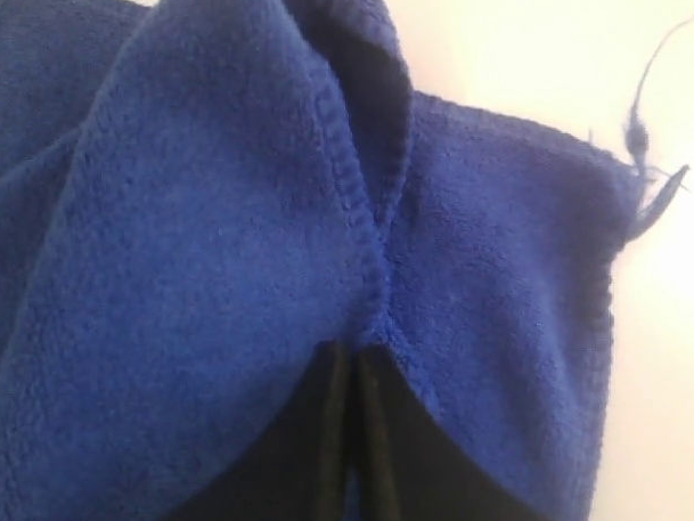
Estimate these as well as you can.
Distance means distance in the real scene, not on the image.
distance point (611,89) to point (119,348)	14.2cm
distance from camera to point (236,466)	7.4cm
point (294,157) distance from viewpoint	12.8cm
